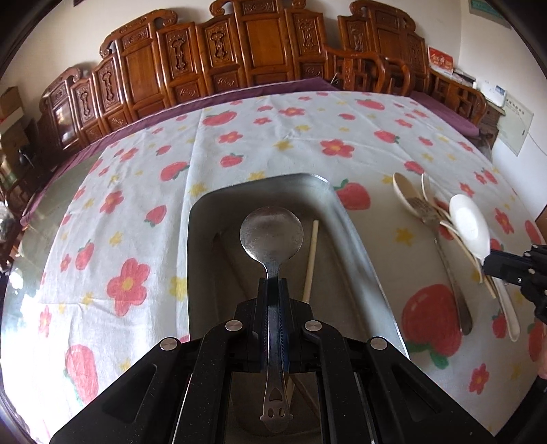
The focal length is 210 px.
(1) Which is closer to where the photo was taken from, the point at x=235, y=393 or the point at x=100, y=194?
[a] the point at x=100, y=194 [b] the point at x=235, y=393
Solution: [b] the point at x=235, y=393
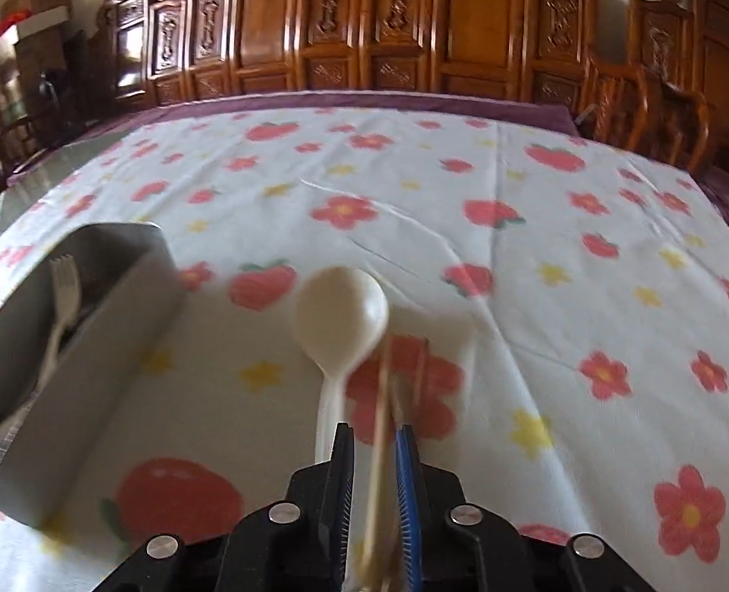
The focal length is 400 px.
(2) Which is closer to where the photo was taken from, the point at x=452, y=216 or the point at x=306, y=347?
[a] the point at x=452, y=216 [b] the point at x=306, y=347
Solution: [b] the point at x=306, y=347
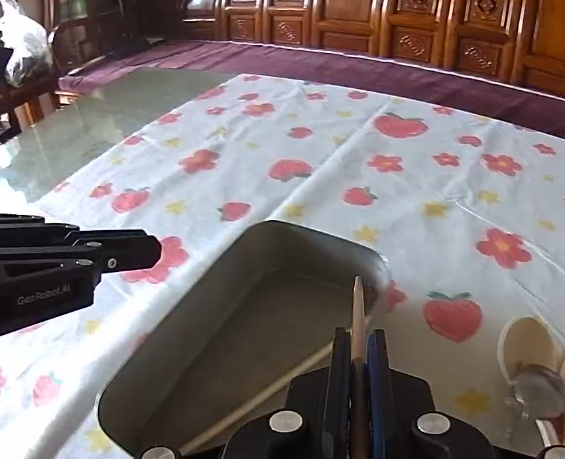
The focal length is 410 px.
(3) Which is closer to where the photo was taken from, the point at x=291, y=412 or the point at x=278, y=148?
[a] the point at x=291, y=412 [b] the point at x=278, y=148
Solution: [a] the point at x=291, y=412
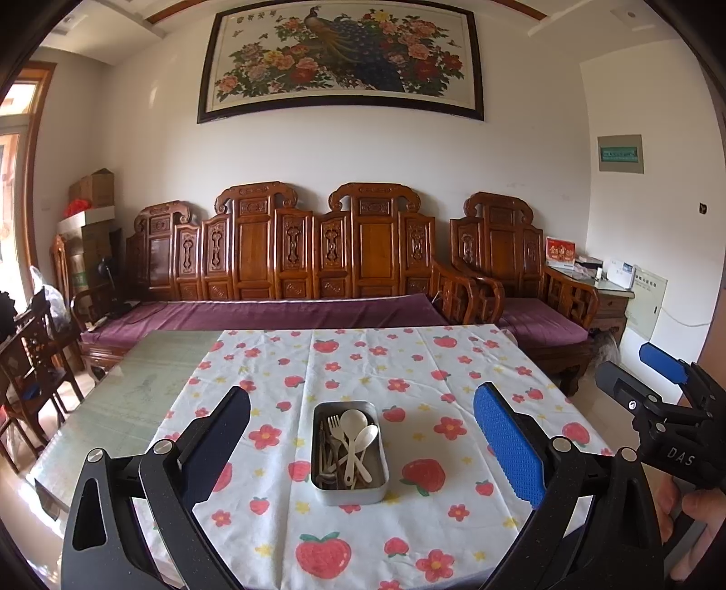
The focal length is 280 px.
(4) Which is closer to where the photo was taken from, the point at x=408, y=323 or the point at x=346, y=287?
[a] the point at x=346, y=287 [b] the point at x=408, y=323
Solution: [b] the point at x=408, y=323
